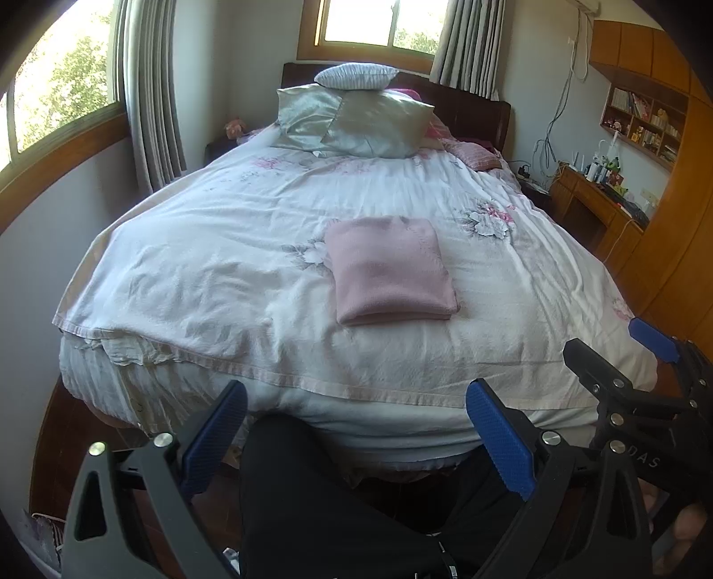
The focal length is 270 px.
Operator: the depth at the dark trouser leg at pixel (312, 499), in centimetres? Leave out the unit.
Robot: 27.4
Operator: Determine whether the bed at pixel (187, 250) is positioned farther from the camera than the surface at (497, 103). Yes or no?
Robot: no
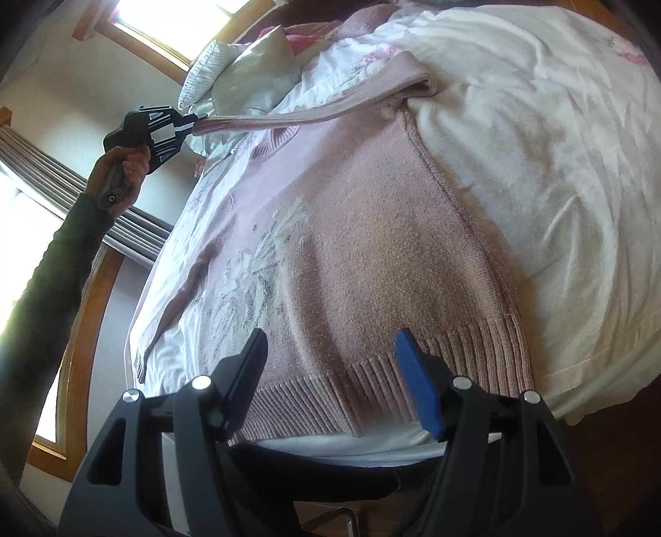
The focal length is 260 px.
Operator: the depth at the bed at pixel (539, 164), in centimetres? Leave out the unit.
Robot: 14.6
Operator: Determine whether the surface at (318, 73) is positioned farther from the camera than the pink sweater at pixel (371, 231). Yes or no?
Robot: yes
